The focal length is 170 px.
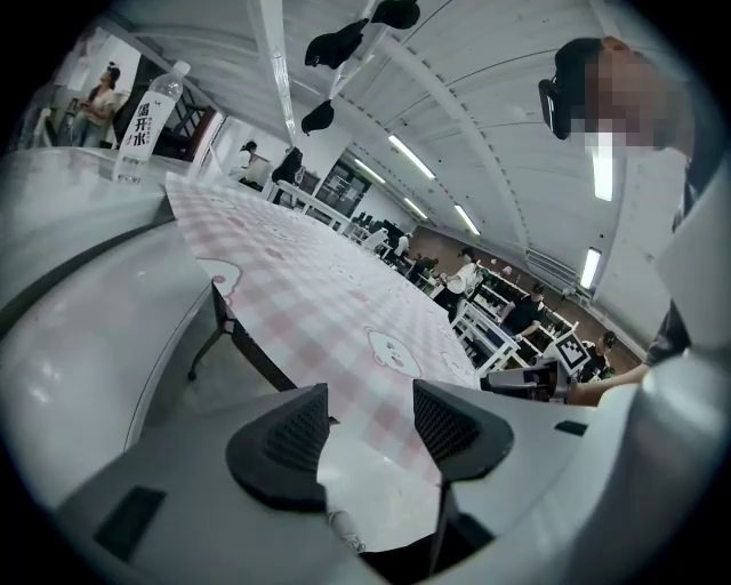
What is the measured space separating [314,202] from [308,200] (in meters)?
0.05

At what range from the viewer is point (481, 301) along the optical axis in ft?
11.91

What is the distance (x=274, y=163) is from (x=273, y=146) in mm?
398

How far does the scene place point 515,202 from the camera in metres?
2.21

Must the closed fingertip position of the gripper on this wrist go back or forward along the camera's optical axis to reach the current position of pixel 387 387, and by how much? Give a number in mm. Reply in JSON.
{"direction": "forward", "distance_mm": 31}

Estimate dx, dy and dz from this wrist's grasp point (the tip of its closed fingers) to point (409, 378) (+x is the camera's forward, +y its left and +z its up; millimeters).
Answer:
(60, -38, -38)

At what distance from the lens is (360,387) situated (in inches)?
4.96

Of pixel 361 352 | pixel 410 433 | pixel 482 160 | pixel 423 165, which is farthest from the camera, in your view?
pixel 423 165

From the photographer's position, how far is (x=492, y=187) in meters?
2.33

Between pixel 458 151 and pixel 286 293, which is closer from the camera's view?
pixel 286 293

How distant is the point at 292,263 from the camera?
246mm

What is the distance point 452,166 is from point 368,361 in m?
3.79

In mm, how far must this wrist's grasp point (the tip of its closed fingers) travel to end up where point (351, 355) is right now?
48

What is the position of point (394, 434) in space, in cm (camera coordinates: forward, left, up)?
(10.2, -2.0, -10.1)

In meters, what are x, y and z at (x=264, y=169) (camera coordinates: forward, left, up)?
(2.904, 2.185, 2.669)

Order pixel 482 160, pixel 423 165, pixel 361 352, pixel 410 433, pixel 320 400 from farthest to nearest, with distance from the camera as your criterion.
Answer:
pixel 423 165 > pixel 482 160 > pixel 361 352 > pixel 410 433 > pixel 320 400

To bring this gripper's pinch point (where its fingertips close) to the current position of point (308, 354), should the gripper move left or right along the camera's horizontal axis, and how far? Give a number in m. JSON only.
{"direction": "left", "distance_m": 0.053}

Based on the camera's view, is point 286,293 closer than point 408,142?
Yes

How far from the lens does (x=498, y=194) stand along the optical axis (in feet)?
7.73

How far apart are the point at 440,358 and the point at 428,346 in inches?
1.10

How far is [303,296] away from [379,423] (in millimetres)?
148

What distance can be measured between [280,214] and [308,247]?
0.706 ft

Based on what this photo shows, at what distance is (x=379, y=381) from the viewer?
0.472 ft

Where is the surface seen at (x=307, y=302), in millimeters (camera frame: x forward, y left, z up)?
(186, 65, -9)

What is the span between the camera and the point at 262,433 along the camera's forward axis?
42 millimetres

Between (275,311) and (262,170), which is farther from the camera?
(262,170)

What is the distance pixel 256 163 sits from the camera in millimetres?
2721
